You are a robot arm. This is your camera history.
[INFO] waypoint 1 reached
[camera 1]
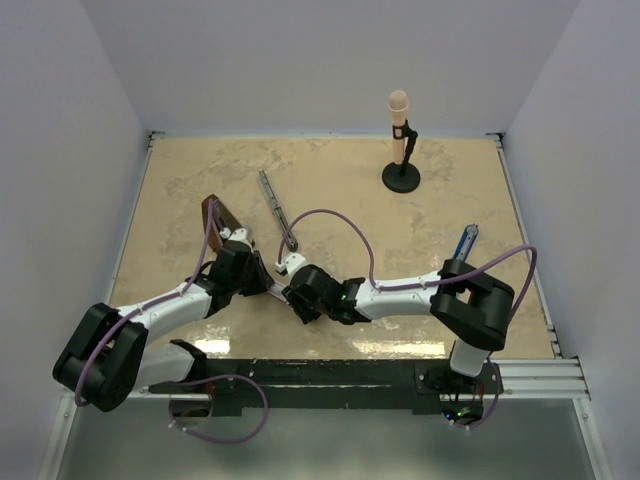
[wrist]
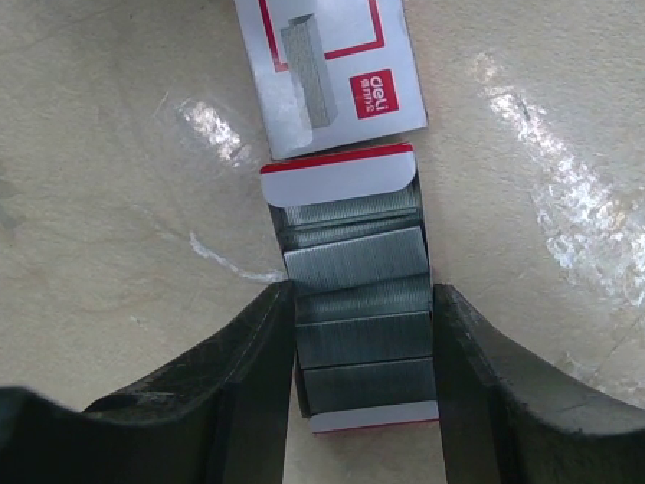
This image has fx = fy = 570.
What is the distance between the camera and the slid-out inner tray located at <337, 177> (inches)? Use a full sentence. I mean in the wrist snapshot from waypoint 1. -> Relative to the camera, the slid-out inner tray located at <337, 177> sits at a depth of 5.2in.
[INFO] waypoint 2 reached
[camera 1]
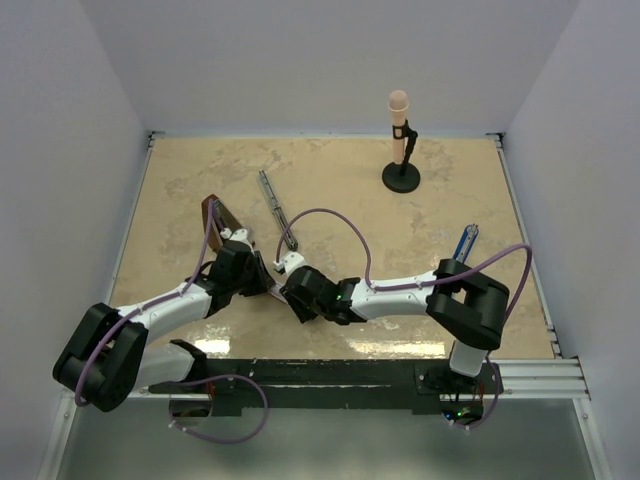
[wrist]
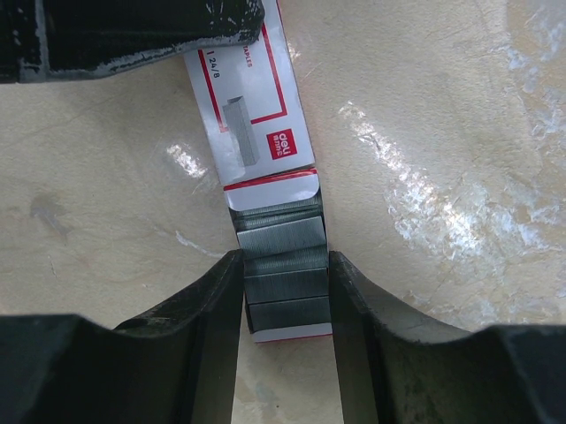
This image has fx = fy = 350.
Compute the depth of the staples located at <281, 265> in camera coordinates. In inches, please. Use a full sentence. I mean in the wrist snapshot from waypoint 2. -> Relative to the camera, the staples located at <281, 265> sit at a depth of 5.6in.
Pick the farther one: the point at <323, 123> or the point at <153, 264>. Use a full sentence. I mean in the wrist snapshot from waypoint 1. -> Between the point at <323, 123> and the point at <153, 264>, the greater distance from the camera belongs to the point at <153, 264>.
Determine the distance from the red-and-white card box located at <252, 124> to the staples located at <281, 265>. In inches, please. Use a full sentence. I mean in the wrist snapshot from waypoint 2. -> The distance separating the red-and-white card box located at <252, 124> and the staples located at <281, 265> is roughly 2.3in.
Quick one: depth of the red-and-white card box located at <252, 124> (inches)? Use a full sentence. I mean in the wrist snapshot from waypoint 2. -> The red-and-white card box located at <252, 124> has a depth from the camera of 5.2in.
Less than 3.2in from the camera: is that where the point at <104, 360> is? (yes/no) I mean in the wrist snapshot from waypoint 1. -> No.
